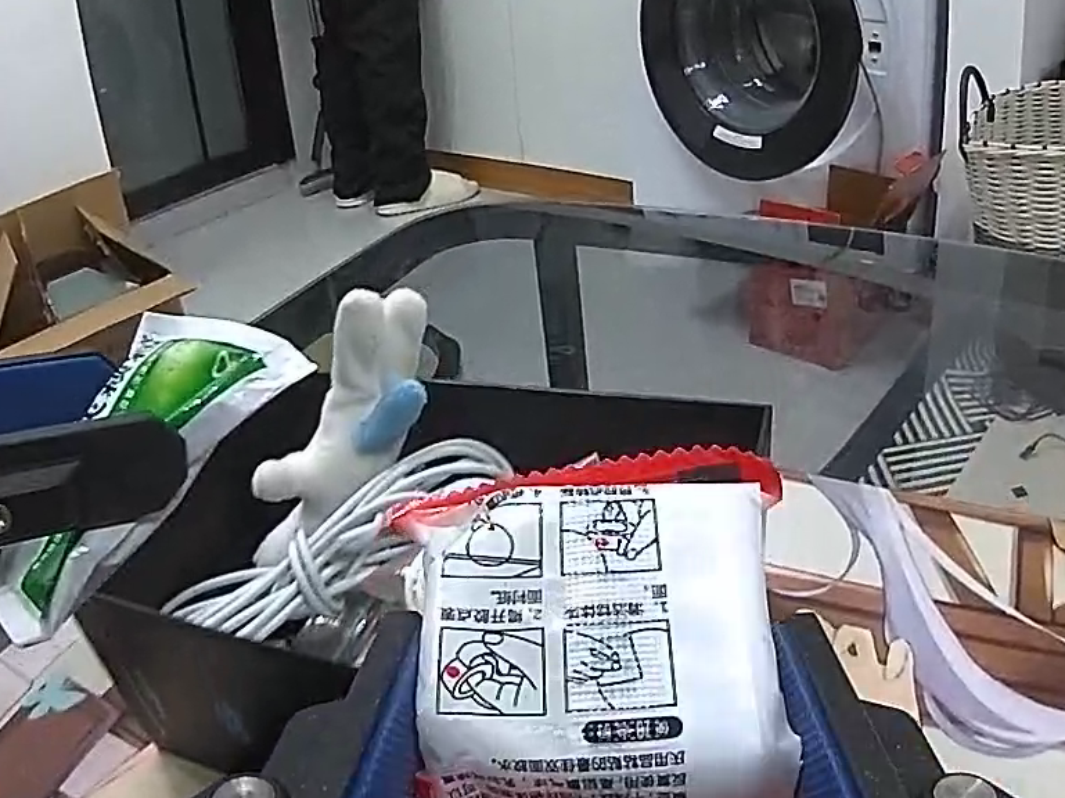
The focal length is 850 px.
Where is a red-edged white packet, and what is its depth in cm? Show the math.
Position in the image: (603, 728)
Endpoints: (419, 686), (773, 659)
Size in pixels = sqrt((773 - 419)^2 + (686 - 659)^2) = 355 px
Real size: about 4.6 cm
Depth = focal length * real size / size in pixels = 850 * 4.6 / 355 = 11.0 cm
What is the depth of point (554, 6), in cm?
168.6
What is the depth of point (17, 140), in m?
1.176
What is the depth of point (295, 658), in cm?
17.5
